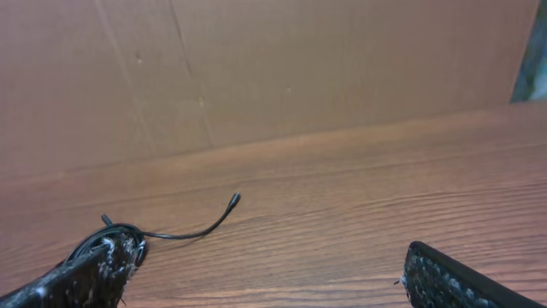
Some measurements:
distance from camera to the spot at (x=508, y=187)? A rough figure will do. Approx. 15 inches
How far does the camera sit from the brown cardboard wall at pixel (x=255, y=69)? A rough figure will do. Approx. 22 inches
